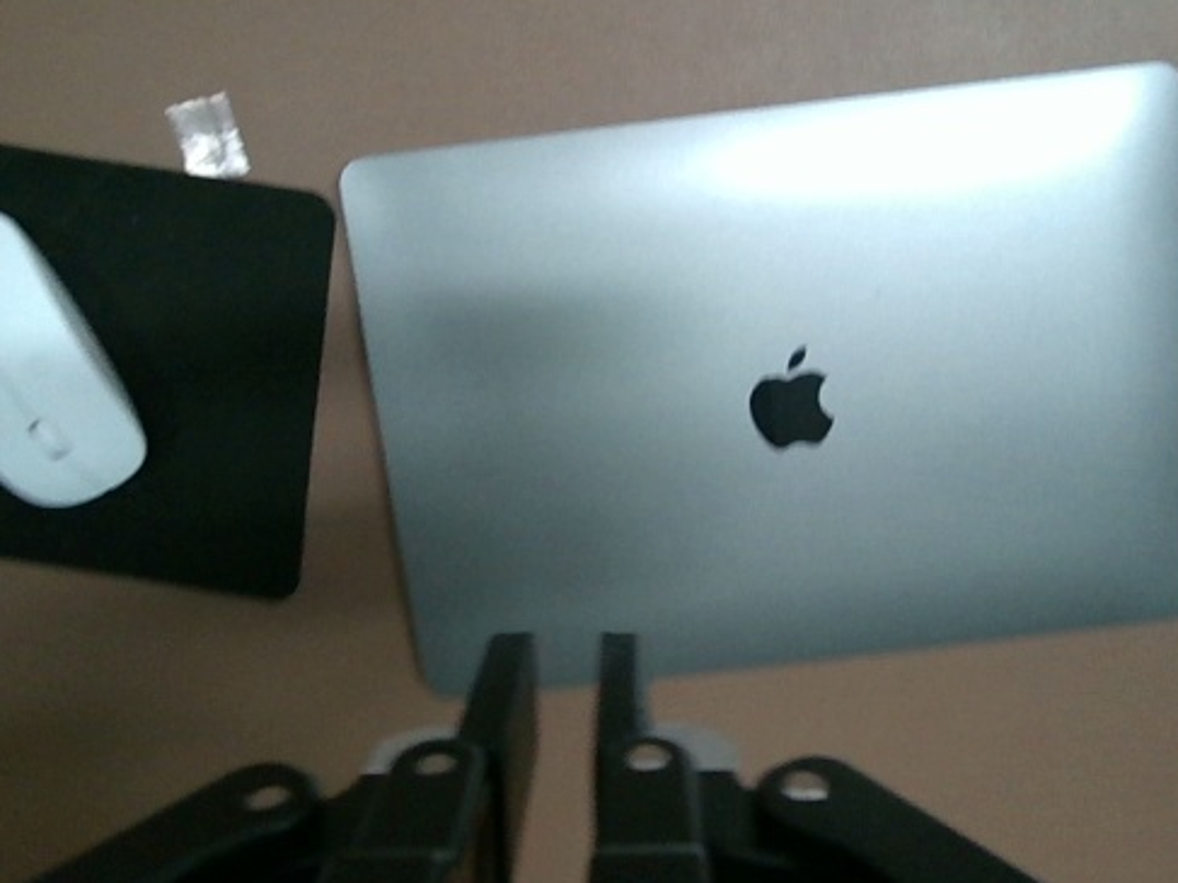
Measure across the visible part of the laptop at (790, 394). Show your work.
Physical size ≈ 21.0 cm
Endpoints: (758, 110), (821, 655)
Size in pixels = √((821 - 758)² + (655 - 110)²) = 549 px
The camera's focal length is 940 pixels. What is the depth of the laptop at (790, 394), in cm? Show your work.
Depth = focal length · physical size / size in pixels = 940 · 21.0 / 549 = 36.0 cm
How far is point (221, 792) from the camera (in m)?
0.110
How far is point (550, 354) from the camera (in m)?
0.346
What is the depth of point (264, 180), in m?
0.343
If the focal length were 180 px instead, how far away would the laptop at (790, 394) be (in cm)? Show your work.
Depth = focal length · physical size / size in pixels = 180 · 21.0 / 549 = 6.9 cm
